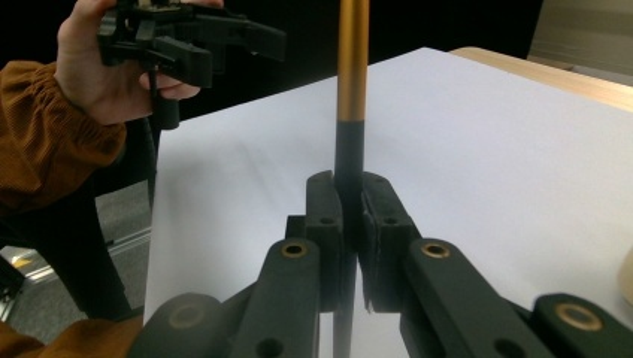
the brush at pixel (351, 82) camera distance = 8.8 centimeters
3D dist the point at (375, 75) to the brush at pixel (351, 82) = 48.0 centimeters
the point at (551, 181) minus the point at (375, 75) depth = -26.2 centimeters
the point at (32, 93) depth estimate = 28.4 centimeters
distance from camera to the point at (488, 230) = 24.7 centimeters
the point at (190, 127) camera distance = 51.3 centimeters
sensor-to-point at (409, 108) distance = 42.5 centimeters
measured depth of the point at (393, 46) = 93.1 centimeters
